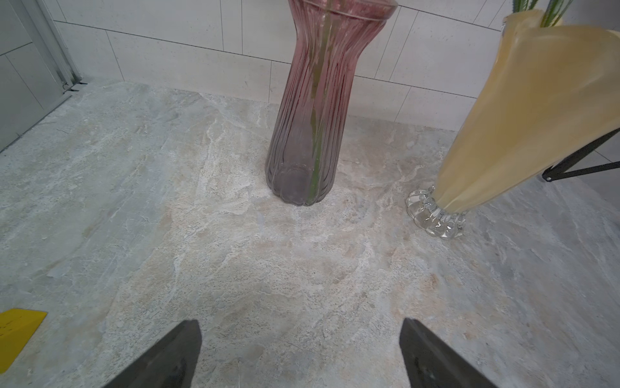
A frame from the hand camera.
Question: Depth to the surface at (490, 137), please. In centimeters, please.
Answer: About 22.2cm

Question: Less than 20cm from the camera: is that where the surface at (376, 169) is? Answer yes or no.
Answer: No

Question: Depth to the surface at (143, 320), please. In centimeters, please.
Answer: About 19.3cm

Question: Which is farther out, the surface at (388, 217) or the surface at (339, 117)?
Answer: The surface at (388, 217)

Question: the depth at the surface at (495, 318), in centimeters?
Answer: About 25.4cm

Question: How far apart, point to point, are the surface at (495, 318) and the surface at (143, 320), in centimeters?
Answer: About 37.5cm

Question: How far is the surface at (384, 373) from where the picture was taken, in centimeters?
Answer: About 19.9cm

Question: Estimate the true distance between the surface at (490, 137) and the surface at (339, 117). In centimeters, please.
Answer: About 15.5cm

